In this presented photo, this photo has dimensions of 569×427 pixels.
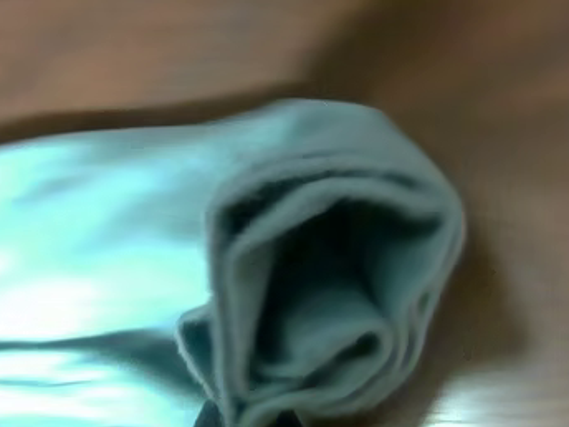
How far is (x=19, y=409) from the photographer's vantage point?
185 millimetres

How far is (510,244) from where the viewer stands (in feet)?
0.437

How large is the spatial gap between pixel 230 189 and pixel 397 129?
0.044 m

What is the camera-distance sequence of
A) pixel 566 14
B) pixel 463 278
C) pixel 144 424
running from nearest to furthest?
pixel 566 14
pixel 463 278
pixel 144 424

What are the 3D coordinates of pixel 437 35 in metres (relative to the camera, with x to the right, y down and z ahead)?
(0.033, -0.039, 0.123)

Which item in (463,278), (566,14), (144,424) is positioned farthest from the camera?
(144,424)

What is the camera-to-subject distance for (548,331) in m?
0.138

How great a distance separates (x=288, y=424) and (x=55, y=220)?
110 mm

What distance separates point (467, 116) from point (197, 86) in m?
0.066

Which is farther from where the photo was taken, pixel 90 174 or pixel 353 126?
pixel 90 174

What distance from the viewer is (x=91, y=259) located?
0.160 m

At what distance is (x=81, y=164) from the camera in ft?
0.499

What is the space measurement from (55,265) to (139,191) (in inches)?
1.61

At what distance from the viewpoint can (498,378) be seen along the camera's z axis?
144 millimetres

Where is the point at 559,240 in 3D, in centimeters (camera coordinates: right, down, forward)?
(6.4, 0.7, 13.0)

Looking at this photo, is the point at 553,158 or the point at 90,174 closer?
the point at 553,158

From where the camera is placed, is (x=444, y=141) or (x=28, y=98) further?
(x=28, y=98)

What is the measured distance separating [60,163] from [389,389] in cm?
11.5

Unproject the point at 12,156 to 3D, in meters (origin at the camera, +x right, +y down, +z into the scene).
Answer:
(-0.082, -0.017, 0.156)

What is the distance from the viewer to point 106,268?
6.28 inches

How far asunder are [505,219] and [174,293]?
9.2 cm

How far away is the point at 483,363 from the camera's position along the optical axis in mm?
144

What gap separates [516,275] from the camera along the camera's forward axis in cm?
13.5
